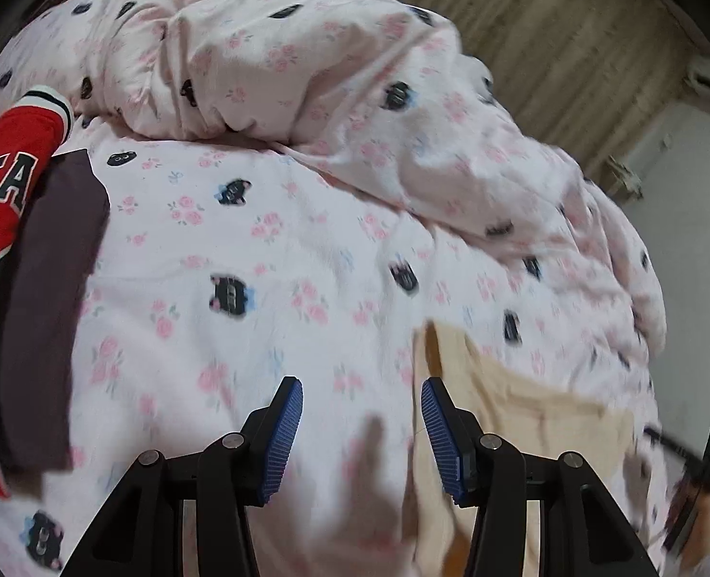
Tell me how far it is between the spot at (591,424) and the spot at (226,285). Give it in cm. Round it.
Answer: 37 cm
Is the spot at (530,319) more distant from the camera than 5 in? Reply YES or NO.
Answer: YES
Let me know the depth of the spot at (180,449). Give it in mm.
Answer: 101 mm
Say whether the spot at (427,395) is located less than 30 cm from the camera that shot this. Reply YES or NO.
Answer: YES
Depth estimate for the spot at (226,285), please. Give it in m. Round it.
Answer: 0.17 m
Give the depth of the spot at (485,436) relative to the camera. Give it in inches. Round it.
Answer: 3 in
